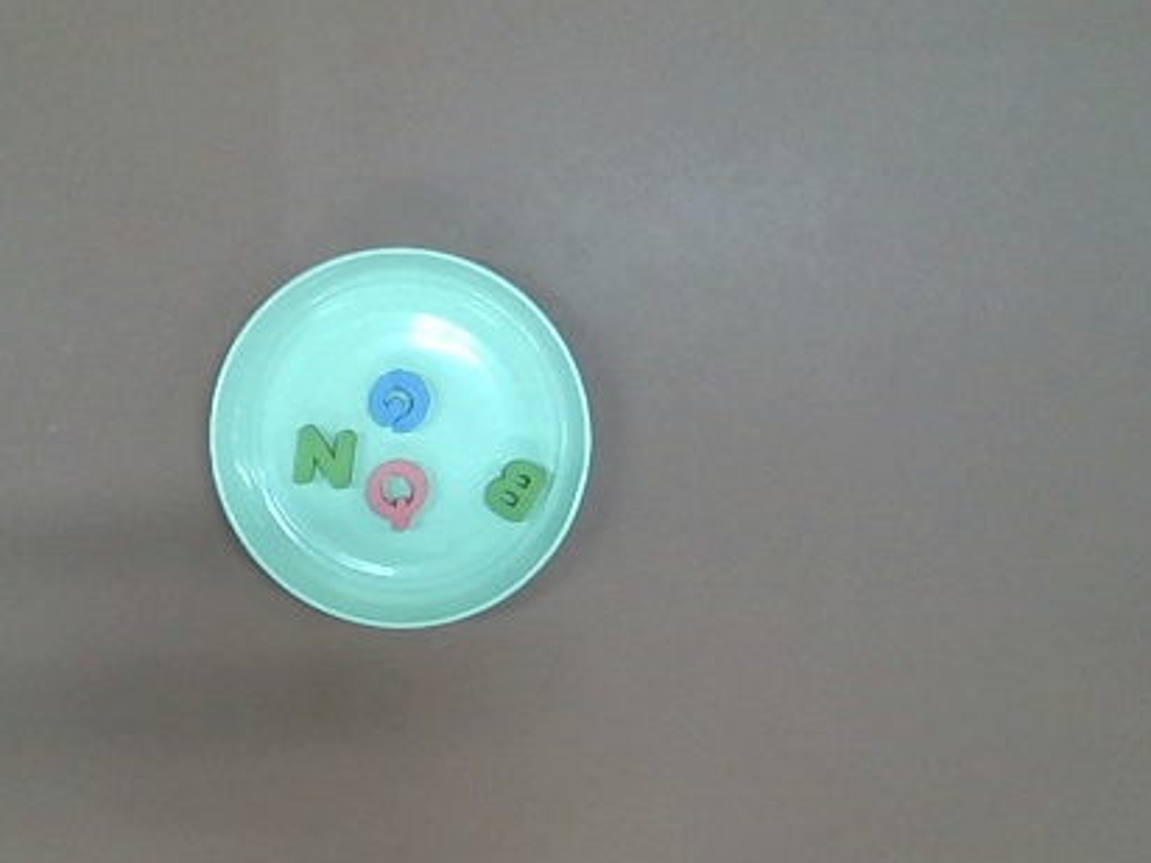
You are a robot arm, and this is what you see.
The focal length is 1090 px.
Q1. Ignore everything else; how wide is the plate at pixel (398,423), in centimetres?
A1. Looks like 19.8 centimetres.

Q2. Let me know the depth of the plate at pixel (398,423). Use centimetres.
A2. It's roughly 58.1 centimetres from the lens.

